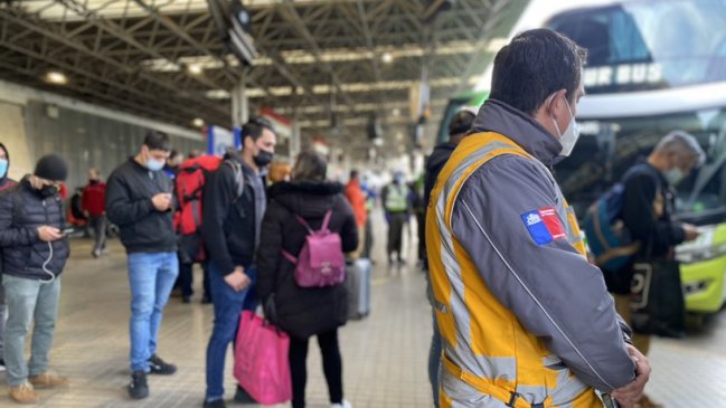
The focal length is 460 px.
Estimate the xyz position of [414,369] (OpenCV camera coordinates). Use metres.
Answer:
(0.43, 1.39, 3.82)

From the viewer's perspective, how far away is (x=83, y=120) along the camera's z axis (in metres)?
6.49

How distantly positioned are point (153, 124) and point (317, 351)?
4.85m

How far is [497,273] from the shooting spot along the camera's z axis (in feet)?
3.55

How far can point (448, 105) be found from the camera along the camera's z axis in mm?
6984

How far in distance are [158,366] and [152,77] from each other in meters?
17.2

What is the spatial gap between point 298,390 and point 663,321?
2545 millimetres

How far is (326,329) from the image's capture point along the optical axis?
8.86 feet

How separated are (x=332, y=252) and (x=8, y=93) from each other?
3047 mm

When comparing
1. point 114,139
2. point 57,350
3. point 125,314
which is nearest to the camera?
point 57,350

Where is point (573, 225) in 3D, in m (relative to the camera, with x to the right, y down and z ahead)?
(0.58, 0.06, 1.26)

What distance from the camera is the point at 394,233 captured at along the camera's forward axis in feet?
29.6

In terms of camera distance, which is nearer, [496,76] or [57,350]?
[496,76]

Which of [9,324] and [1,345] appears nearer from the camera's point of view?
[9,324]

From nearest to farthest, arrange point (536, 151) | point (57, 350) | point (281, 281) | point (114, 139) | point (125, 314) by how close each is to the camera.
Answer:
point (536, 151), point (281, 281), point (57, 350), point (125, 314), point (114, 139)

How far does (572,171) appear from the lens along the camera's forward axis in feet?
18.9

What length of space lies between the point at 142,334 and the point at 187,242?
0.78m

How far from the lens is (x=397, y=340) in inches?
180

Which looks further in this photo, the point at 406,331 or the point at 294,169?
the point at 406,331

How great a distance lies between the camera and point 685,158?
3004 millimetres

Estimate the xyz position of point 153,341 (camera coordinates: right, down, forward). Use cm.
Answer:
(-169, 111, 369)

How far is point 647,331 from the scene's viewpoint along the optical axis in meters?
3.15

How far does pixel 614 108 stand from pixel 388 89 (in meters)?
20.2
